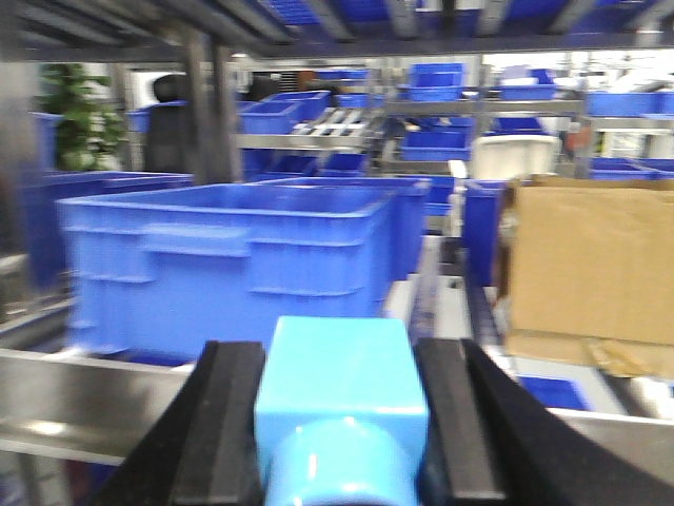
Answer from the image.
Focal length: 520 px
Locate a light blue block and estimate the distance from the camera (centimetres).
(342, 370), 10 centimeters
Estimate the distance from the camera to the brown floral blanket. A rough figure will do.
Can't see any brown floral blanket.
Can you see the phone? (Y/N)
N.
